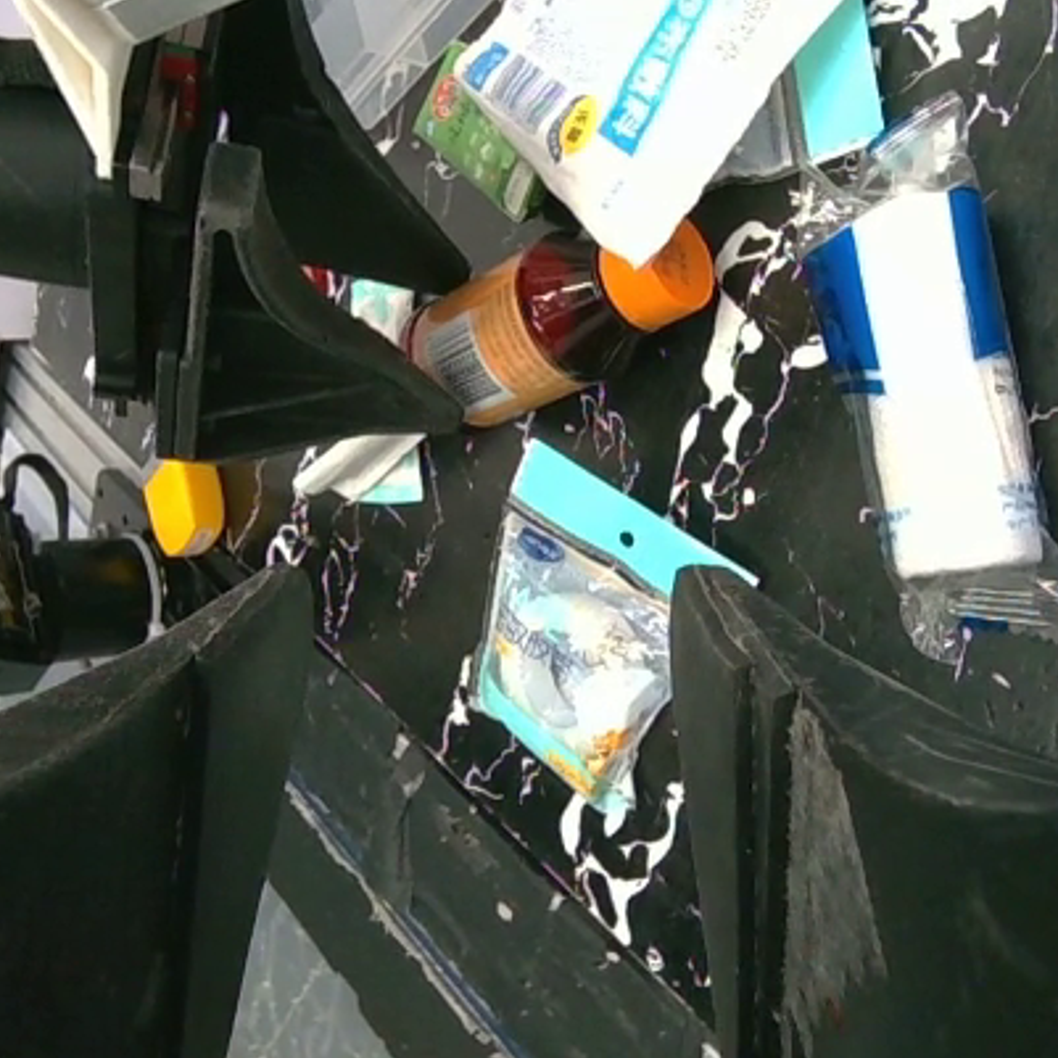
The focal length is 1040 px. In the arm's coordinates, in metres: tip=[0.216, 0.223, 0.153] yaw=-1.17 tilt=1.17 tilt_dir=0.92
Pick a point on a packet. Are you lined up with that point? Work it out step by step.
Packet: pixel (571, 671)
Spot straight below the gripper: (886, 558)
Gap right in the image: about -0.106 m
Gap up in the image: about -0.037 m
Image right, in the arm's axes = (cos(yaw), sin(yaw)) = (cos(-1.17), sin(-1.17)) = (0.390, -0.921)
Image up, in the arm's axes = (-sin(yaw), cos(yaw)) = (0.921, 0.390)
Move = gap right * image right + gap up * image up = -0.106 * (0.390, -0.921) + (-0.037) * (0.921, 0.390) = (-0.075, 0.083) m
Goal = tip + move = (0.216, 0.223) + (-0.075, 0.083) = (0.141, 0.306) m
Distance to move = sqrt((-0.075)^2 + 0.083^2) = 0.112 m
Lined up (within 0.02 m)? 0.112 >= 0.02, so no
